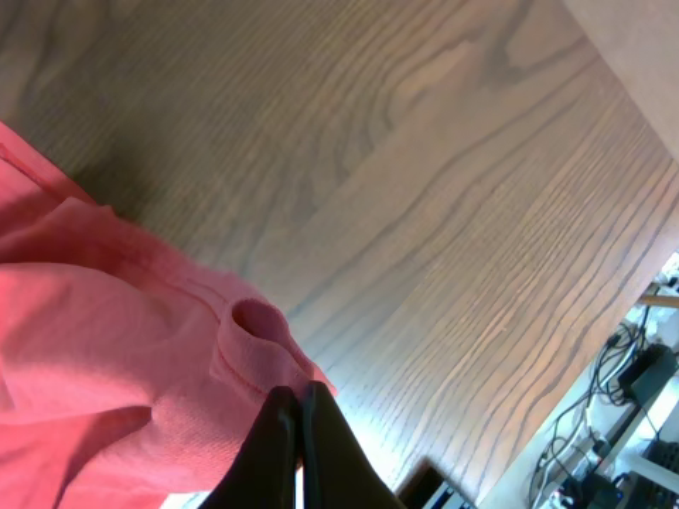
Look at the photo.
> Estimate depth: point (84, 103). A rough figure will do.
0.27 meters or so.
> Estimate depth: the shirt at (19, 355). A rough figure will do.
0.23 meters or so.
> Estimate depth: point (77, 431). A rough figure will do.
0.27 meters or so.
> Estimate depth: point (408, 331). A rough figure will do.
0.36 meters or so.
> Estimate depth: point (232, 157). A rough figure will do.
0.31 meters or so.
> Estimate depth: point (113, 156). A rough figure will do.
0.28 meters or so.
